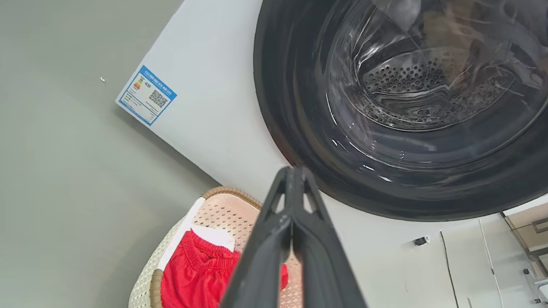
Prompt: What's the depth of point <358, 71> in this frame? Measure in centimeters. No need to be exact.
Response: 44

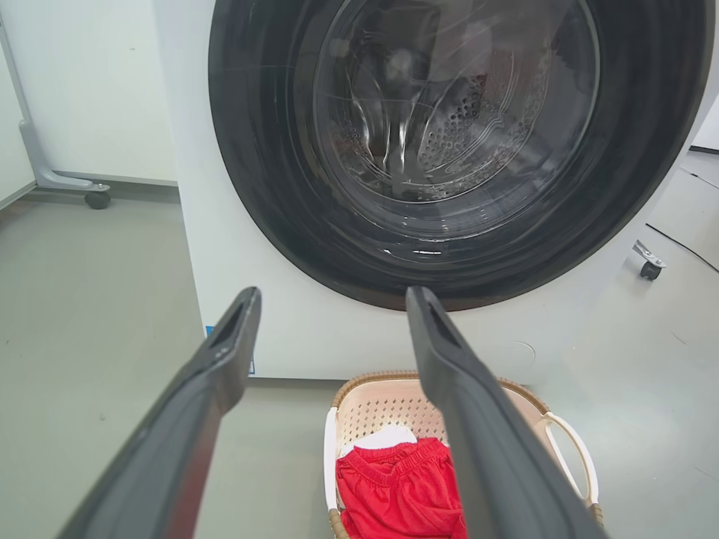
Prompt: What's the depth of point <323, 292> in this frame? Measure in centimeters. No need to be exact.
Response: 52

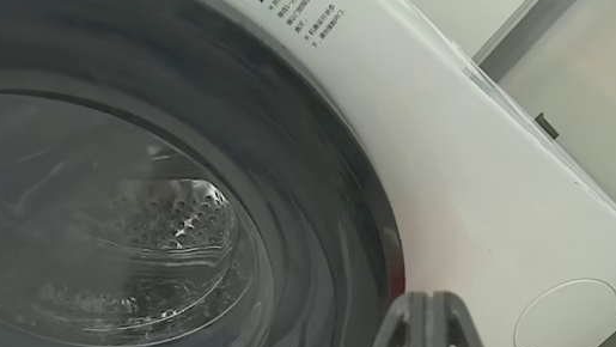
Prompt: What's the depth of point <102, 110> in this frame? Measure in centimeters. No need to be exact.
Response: 45

